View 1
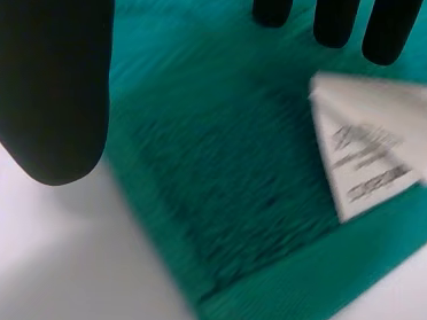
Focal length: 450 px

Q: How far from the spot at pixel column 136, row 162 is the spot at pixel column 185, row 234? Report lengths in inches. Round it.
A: 1 inch
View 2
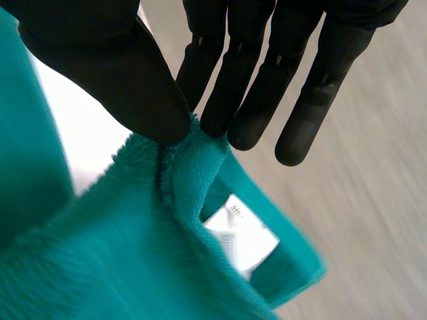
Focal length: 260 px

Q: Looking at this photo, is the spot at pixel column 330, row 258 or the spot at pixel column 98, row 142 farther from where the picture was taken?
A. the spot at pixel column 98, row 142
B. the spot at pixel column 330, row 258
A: B
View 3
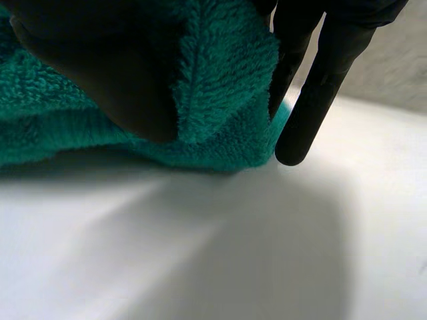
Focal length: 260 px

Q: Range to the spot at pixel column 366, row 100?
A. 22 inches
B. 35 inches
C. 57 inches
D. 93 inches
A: A
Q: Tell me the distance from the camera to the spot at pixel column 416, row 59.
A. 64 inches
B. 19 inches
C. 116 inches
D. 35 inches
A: B
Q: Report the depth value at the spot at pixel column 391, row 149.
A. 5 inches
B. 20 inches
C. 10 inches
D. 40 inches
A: C
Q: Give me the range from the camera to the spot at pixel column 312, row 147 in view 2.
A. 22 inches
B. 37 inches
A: A
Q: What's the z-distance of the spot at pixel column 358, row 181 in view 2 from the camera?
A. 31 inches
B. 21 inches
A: B
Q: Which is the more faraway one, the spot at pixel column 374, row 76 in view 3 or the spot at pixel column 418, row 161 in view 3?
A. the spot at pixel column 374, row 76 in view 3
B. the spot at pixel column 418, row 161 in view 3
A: A
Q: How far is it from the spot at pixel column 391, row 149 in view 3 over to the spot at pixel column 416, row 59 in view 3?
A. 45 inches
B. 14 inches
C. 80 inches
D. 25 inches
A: B
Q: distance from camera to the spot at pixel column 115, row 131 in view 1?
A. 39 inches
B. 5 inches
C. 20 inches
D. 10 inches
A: B
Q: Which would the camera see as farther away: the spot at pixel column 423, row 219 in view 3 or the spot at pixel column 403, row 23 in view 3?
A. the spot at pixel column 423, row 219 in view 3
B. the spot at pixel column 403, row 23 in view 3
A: B
